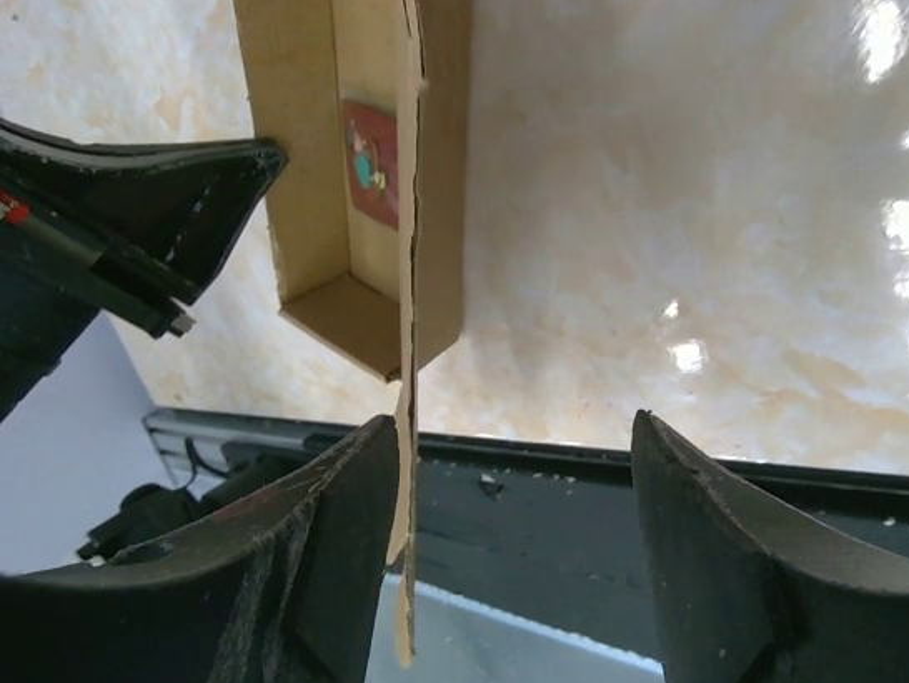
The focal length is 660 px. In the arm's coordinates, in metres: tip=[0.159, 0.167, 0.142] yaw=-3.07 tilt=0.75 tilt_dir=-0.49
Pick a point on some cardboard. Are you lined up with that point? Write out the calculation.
Cardboard: at (342, 22)
Spot straight below the gripper: (741, 256)
Gap right in the image ~ -0.208 m
Gap up in the image ~ 0.071 m
Image right, in the arm's axes = (cos(yaw), sin(yaw)) = (cos(-3.07), sin(-3.07)) = (-0.997, -0.072)
Image up, in the arm's axes = (-sin(yaw), cos(yaw)) = (0.072, -0.997)
Move = gap right * image right + gap up * image up = -0.208 * (-0.997, -0.072) + 0.071 * (0.072, -0.997) = (0.212, -0.056) m
Target = tip + move = (0.159, 0.167) + (0.212, -0.056) = (0.371, 0.111) m
Length of the move = sqrt(0.212**2 + (-0.056)**2) = 0.219 m
Lined up (within 0.02 m)? 0.219 >= 0.02, so no
